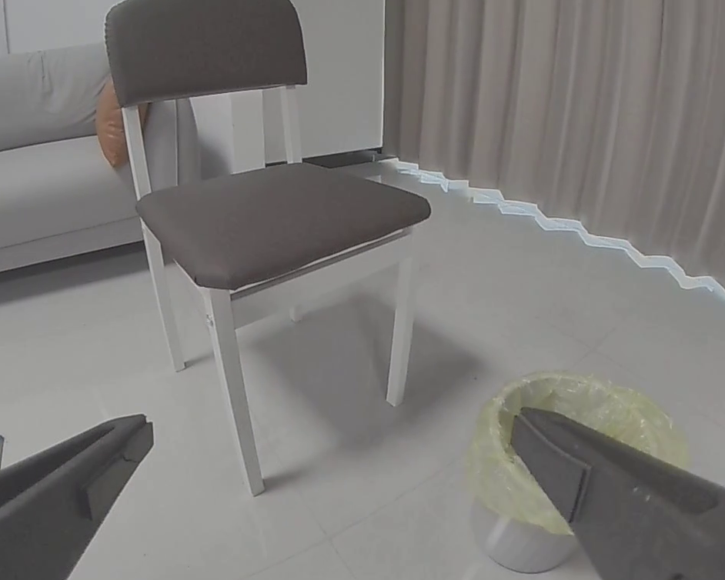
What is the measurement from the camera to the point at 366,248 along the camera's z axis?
57.8cm

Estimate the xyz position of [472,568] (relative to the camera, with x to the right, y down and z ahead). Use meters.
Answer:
(0.172, 0.426, 0.550)

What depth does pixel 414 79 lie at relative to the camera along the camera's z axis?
203.0 centimetres

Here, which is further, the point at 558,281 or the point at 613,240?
the point at 613,240

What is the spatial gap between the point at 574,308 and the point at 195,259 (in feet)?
3.580

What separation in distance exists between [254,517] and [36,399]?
1.874 ft

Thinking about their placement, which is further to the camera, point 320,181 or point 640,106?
point 640,106

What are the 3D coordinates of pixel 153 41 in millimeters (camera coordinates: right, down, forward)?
(-344, -404, 524)

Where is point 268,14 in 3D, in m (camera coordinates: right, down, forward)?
(-0.172, -0.522, 0.633)

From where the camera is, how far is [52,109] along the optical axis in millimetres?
1101

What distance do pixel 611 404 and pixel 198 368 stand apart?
81.0 centimetres

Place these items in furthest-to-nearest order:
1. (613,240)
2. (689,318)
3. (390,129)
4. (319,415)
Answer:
(390,129)
(613,240)
(689,318)
(319,415)

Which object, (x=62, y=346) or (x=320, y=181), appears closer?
(x=320, y=181)

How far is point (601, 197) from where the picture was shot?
144.9 cm

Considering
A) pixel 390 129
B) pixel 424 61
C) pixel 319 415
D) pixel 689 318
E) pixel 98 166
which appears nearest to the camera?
pixel 319 415

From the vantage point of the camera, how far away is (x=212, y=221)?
514 mm

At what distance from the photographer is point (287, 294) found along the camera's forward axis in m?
0.499

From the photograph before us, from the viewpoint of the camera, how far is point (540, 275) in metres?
1.303

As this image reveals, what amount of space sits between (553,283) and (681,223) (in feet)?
1.977

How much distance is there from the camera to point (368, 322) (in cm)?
106.9

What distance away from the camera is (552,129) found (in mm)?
1546

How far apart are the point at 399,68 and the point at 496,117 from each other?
28.35 inches

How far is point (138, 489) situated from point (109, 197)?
2.623 feet
